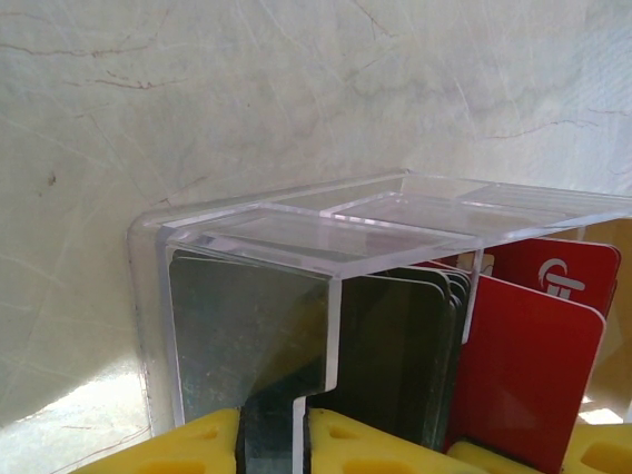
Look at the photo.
how about the red card near (529,353), up or down from the tool axis in the gripper cam?
A. up
B. down
A.
how far ahead of the gripper tips is the red card near (529,353) along its axis
1.4 centimeters
Does the red card near (529,353) sit on the left-hand side of the gripper in this picture?
A. Yes
B. No
B.
